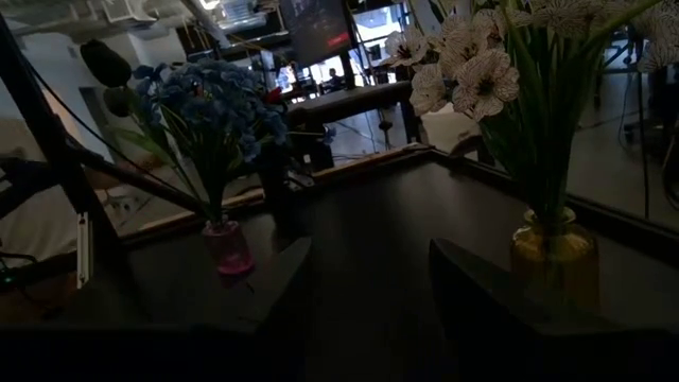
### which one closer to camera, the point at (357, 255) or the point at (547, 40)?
the point at (547, 40)

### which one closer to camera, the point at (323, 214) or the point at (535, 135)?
the point at (535, 135)

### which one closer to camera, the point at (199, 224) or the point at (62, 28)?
the point at (199, 224)

